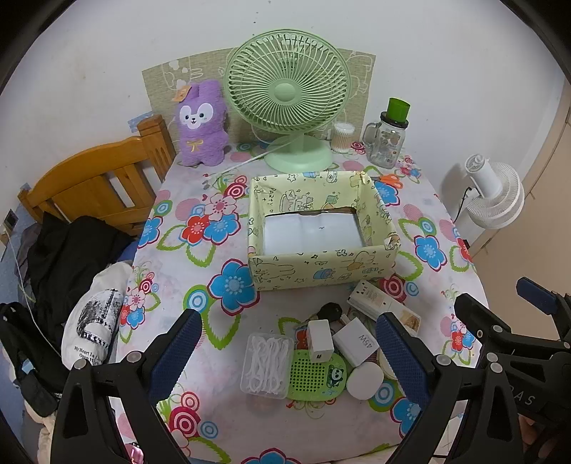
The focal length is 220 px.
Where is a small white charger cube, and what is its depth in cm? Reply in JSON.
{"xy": [320, 339], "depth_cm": 25.1}
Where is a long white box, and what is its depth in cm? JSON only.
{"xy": [384, 307], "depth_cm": 28.8}
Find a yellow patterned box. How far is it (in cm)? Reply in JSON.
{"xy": [321, 271], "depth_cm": 28.4}
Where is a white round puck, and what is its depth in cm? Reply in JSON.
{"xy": [365, 380], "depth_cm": 24.3}
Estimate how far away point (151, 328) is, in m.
0.289
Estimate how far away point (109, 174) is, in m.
0.541
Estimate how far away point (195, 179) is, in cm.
48.1
